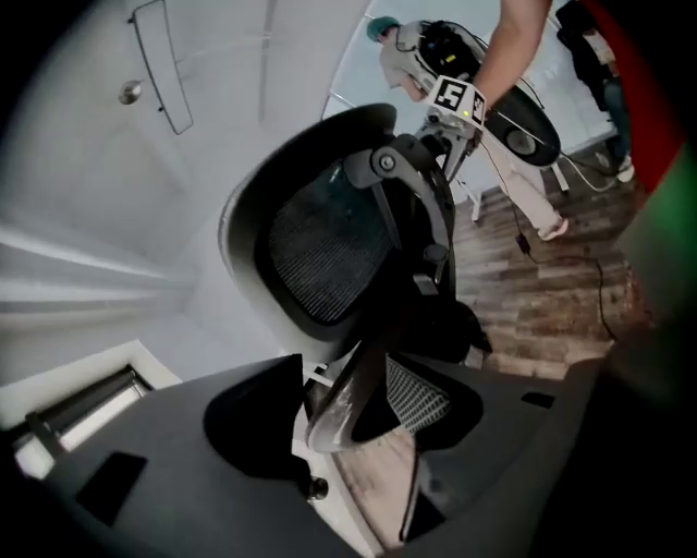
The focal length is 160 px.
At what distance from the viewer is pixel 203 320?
1.810 m

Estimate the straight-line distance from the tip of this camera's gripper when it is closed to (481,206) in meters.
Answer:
2.200

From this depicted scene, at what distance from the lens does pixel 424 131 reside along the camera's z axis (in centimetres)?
23.1

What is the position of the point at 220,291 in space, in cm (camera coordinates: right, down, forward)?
(-172.7, 18.6, 189.9)

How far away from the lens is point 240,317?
1.965 m

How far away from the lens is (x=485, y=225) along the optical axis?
129.3cm

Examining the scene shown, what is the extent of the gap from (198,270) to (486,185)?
388.6cm

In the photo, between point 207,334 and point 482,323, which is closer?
point 482,323

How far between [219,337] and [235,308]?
49.3 cm

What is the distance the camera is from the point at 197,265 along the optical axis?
180.8cm

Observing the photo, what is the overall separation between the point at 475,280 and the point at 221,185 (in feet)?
10.678

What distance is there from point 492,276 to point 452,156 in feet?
3.829

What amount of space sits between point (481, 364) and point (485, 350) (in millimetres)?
86

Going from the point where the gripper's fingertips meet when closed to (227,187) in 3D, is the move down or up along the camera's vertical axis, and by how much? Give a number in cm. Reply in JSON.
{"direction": "up", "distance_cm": 136.5}

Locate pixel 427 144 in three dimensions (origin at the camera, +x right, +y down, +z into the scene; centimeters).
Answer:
(14.9, -25.1, 24.1)

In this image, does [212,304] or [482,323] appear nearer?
[482,323]

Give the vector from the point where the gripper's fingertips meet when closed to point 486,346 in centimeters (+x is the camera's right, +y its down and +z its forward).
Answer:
(79.5, 34.4, 64.0)

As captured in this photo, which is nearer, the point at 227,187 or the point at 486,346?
the point at 486,346

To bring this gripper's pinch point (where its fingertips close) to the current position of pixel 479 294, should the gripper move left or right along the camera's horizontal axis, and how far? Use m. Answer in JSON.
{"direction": "right", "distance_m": 0.935}

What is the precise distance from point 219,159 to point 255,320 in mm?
2525

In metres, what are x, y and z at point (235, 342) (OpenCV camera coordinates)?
(-1.555, 0.901, 1.935)

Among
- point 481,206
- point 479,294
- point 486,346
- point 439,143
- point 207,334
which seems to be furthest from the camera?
point 207,334

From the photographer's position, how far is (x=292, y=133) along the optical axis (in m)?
2.110

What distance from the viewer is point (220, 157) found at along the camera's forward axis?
5.956 ft

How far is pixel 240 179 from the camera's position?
1.948m

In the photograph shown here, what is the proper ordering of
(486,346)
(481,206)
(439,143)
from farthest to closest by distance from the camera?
(481,206) > (486,346) > (439,143)

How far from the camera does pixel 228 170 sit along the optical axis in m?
1.883
